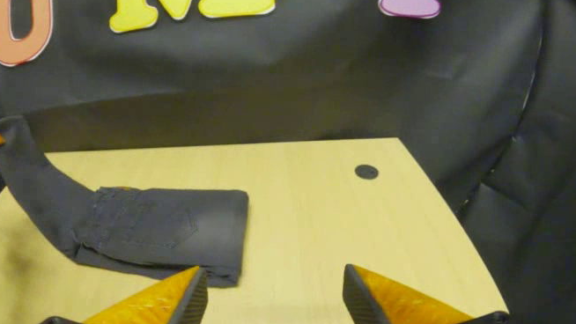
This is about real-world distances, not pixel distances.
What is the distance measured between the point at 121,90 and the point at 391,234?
70.0 centimetres

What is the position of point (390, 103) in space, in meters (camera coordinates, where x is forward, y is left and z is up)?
(0.673, -0.262, 0.167)

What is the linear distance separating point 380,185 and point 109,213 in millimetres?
557

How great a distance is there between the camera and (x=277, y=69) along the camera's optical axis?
599mm

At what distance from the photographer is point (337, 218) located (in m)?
0.518

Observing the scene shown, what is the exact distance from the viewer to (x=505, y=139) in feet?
2.218

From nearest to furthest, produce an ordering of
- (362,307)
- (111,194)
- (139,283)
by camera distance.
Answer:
(362,307), (139,283), (111,194)

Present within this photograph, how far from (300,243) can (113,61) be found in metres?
0.621

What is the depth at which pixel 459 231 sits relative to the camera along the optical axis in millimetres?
457

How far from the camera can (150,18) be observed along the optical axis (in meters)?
0.496

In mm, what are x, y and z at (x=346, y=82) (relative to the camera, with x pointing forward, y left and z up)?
(632, -139, 211)

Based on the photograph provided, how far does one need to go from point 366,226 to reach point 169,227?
35.2 centimetres

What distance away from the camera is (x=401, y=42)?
560 millimetres

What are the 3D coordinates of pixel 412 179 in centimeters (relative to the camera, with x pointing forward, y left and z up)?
(60.5, -28.6, -4.5)

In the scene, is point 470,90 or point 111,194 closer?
point 111,194

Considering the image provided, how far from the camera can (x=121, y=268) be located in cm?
39.1

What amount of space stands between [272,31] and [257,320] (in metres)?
0.603

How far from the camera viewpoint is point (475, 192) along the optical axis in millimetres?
821

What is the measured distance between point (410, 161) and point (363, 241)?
30.5cm

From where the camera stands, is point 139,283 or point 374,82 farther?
point 374,82

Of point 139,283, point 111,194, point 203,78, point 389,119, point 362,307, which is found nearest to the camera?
point 362,307

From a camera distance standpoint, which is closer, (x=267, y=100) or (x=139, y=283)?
(x=139, y=283)

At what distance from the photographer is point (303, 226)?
0.505 metres
